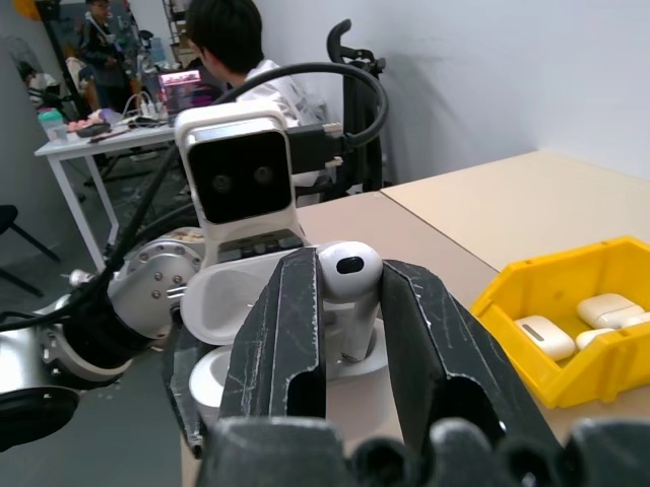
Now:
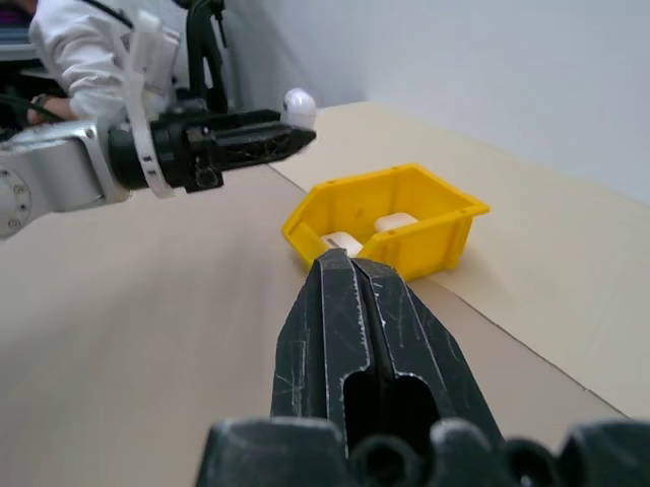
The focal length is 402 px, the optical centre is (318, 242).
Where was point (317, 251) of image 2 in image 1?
[513, 341]
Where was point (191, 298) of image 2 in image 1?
hidden
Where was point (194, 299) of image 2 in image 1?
hidden
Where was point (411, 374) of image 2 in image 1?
on the gripper
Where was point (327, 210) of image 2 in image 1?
[521, 292]
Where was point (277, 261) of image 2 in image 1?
hidden
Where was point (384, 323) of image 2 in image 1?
on the gripper
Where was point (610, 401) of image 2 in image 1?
out of view
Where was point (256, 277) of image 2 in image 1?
hidden
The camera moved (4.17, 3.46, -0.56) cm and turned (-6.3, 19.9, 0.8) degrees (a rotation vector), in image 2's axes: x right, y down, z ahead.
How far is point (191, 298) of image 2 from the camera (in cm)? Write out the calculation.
In image 1: hidden, so can't triangulate
Estimated depth ≈ 38.0 cm
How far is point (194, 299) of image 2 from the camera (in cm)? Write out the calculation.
In image 1: hidden, so can't triangulate
Estimated depth ≈ 38.0 cm
